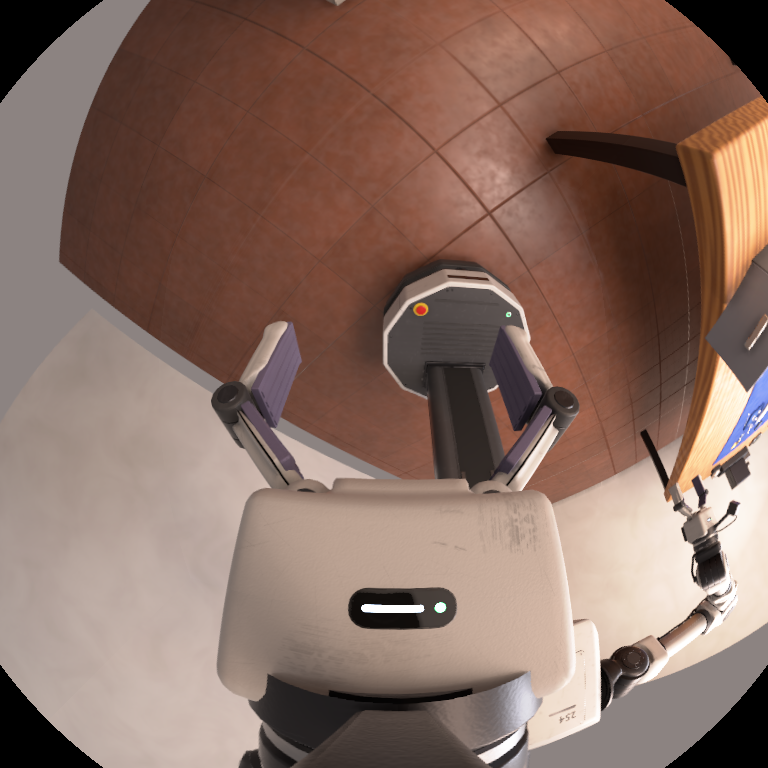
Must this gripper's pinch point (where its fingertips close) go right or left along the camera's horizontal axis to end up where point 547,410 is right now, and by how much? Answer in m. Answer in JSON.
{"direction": "right", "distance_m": 0.051}

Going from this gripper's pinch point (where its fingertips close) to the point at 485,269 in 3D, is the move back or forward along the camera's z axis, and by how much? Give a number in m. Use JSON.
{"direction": "forward", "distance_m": 0.799}

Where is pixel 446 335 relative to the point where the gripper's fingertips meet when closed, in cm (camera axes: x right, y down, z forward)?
(21.1, -14.8, 83.4)

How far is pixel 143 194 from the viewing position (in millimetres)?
723

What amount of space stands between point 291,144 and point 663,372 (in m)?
2.517

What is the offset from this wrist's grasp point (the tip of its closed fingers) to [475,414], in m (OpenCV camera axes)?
(0.289, 0.119, 0.756)

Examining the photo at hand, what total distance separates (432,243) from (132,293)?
1.536 meters

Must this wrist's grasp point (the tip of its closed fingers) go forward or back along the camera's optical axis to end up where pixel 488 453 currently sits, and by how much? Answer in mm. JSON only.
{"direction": "forward", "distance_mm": 651}

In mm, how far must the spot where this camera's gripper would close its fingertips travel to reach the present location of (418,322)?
830

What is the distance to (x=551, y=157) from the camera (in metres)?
0.670

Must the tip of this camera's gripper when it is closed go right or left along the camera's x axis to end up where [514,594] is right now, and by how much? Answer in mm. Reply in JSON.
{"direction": "right", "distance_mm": 18}

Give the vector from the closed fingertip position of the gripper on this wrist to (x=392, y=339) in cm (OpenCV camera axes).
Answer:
(2.4, -13.5, 85.6)

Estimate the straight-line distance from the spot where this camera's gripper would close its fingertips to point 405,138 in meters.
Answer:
0.963

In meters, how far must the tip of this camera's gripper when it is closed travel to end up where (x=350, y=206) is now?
0.968

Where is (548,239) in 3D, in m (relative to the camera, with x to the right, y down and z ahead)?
(0.652, -0.573, 0.907)

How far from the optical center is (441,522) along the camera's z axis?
51 millimetres

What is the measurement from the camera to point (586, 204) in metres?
0.769

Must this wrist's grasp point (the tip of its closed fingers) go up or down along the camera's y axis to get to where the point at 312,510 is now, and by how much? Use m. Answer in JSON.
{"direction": "down", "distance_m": 0.046}

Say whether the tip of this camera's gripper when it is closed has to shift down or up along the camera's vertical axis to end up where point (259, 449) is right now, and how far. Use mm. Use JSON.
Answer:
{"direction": "down", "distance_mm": 41}

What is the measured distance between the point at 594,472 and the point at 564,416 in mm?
3323
